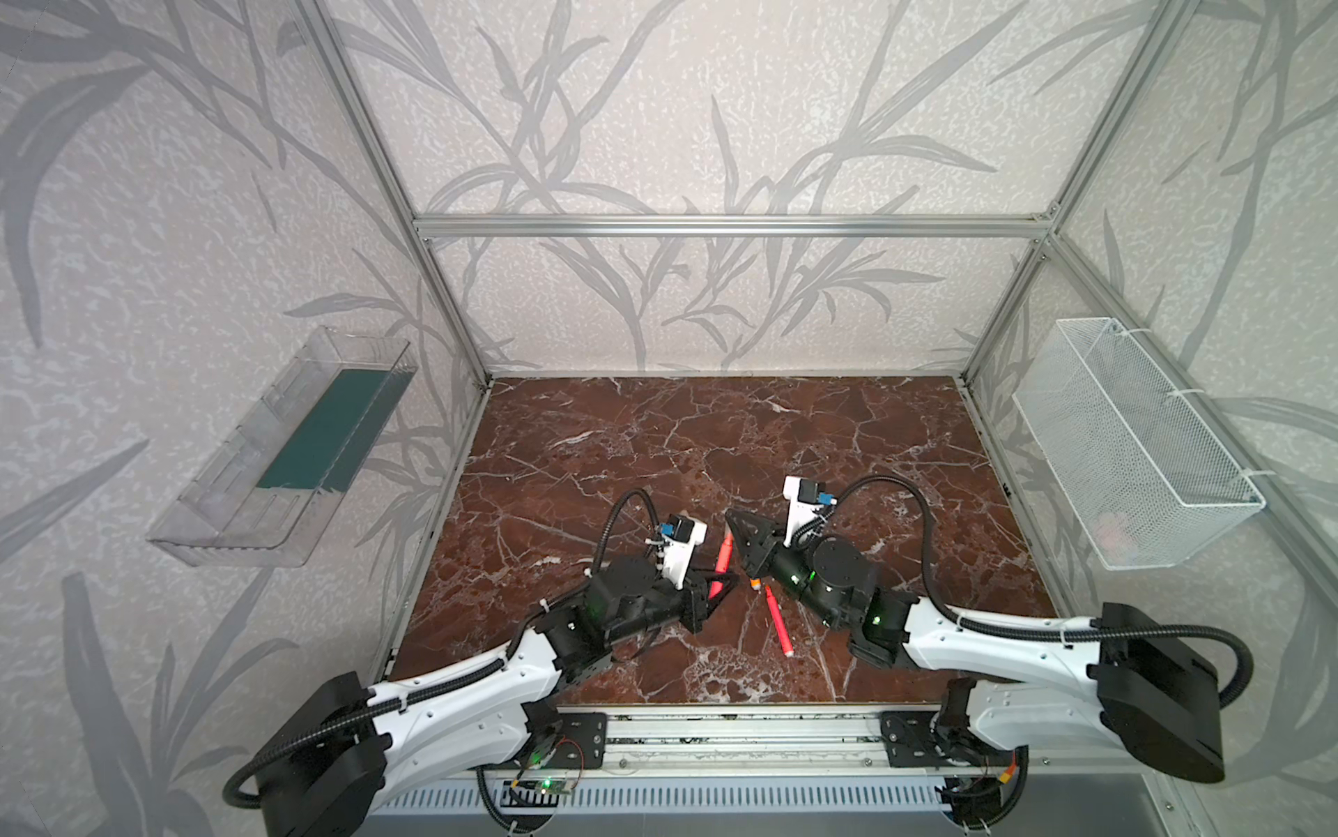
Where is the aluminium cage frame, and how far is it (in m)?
(478, 365), 1.226 m
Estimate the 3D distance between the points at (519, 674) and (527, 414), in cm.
72.1
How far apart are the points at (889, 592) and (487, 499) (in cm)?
77.3
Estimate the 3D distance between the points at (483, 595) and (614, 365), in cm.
59.7
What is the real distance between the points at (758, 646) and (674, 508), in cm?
29.9
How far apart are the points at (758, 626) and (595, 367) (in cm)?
72.0
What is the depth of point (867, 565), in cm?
57.2
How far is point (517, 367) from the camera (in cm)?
126.5
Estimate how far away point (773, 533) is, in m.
0.672
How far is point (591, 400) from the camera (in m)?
1.199
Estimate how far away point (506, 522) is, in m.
0.992
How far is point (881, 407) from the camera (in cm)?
117.8
